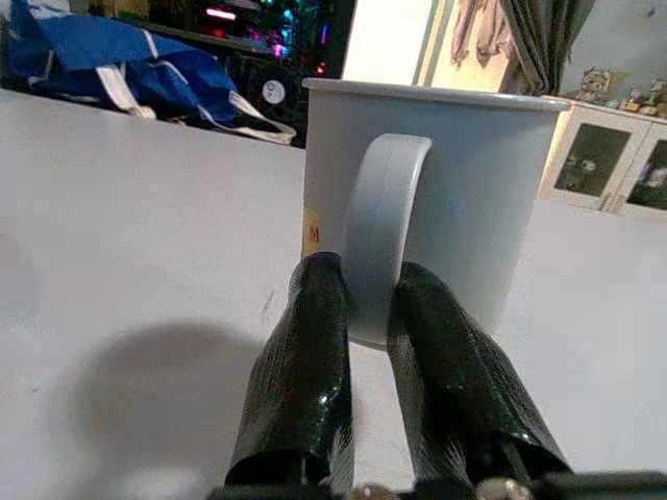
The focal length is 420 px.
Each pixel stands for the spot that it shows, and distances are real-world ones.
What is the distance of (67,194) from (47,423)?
0.240 meters

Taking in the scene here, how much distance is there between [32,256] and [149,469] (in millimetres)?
170

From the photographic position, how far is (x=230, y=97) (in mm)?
817

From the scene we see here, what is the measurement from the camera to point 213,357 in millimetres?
203

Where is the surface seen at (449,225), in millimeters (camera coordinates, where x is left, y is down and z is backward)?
(-30, -5, -111)

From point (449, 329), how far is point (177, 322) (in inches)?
7.16

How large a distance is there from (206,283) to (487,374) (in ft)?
0.723

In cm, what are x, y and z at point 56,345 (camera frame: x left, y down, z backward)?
(12.4, 4.5, -19.0)

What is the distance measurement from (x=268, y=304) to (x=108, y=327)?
8.4cm

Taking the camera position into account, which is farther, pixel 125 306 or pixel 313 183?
pixel 125 306

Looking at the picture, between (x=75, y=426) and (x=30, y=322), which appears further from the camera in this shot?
(x=30, y=322)

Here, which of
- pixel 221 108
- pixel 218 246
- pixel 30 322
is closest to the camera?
pixel 30 322

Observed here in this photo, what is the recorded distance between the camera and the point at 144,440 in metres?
0.156

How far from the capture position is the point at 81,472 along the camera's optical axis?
5.56 inches

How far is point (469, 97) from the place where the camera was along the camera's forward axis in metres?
0.098

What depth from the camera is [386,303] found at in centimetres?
9.1

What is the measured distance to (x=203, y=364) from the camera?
0.198 meters

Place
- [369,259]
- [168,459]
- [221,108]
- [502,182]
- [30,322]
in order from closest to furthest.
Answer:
[369,259], [502,182], [168,459], [30,322], [221,108]

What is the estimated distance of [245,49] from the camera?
908mm

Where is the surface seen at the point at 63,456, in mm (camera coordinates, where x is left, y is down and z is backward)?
(92, 72, -145)

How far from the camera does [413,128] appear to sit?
0.337 ft

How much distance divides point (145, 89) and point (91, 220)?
1.754 ft

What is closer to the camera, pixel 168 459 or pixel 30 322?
pixel 168 459
